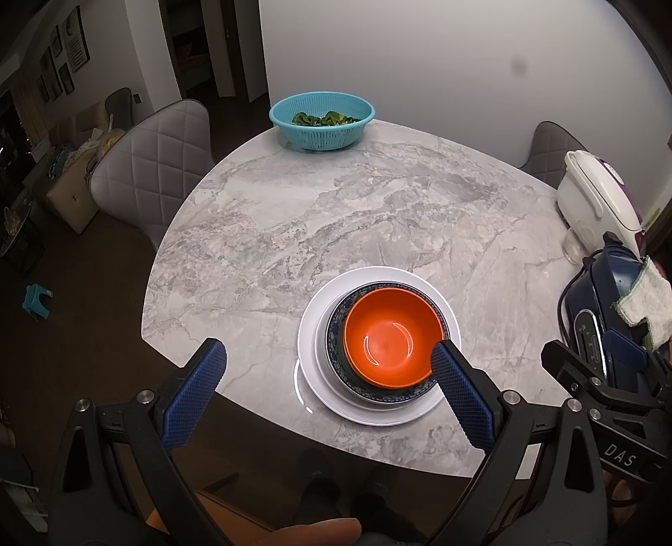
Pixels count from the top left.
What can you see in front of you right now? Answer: I see a grey and white marbled table with a stack of dishes, a basket of greens and some appliances on the right, with quilted chairs around it and a living area in the background.
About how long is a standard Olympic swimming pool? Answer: An Olympic swimming pool is 50 metres long.
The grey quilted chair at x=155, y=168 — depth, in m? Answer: Maybe 0.598 m.
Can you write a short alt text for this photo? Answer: An orange bowl stacked on plates on a marble-patterned table, with gripper fingers in the foreground.
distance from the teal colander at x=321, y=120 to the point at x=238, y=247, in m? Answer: approx 0.445 m
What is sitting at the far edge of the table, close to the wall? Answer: It's a teal plastic basket with some leafy greens in it.
